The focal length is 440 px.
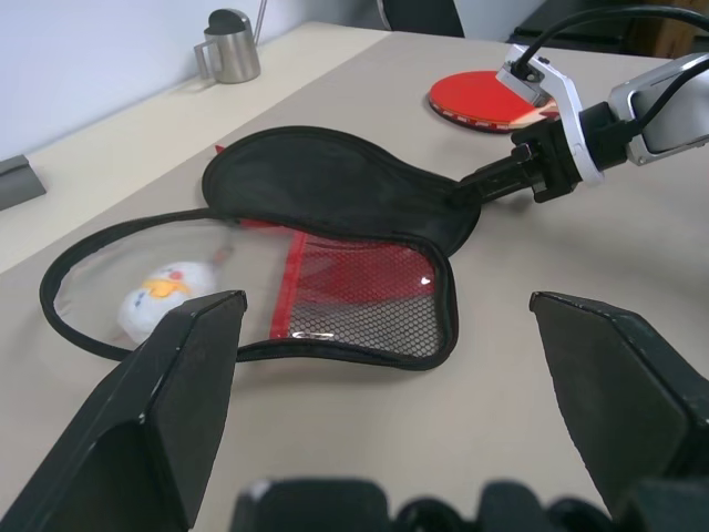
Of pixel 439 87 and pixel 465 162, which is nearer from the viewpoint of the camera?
pixel 465 162

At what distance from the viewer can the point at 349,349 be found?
0.267m

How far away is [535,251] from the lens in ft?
1.103

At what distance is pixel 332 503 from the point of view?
46 mm

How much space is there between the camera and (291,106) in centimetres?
59.7

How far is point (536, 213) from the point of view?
1.215 ft

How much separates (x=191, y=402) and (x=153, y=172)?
489 millimetres

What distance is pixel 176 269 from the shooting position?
0.334 m

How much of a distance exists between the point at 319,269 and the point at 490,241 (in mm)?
138

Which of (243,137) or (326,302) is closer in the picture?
(326,302)

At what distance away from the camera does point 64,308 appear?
33.2 cm

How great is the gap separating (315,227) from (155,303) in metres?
0.141

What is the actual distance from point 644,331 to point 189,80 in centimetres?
79.6

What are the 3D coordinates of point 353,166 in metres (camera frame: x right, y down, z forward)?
(-0.005, -0.106, 0.453)

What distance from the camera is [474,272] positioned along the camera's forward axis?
325 mm

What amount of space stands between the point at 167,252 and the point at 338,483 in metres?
0.368

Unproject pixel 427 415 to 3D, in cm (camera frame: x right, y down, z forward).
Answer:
(3.8, 8.2, 24.4)

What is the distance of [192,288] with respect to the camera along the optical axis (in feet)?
1.046

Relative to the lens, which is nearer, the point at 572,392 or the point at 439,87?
the point at 572,392

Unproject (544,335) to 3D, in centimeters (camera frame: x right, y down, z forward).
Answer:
(4.2, 1.5, 10.0)

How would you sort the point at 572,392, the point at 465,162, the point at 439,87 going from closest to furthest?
the point at 572,392 < the point at 465,162 < the point at 439,87

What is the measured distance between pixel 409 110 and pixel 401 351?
38.2cm

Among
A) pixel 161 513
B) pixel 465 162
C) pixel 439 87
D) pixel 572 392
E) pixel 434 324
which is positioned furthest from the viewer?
pixel 439 87
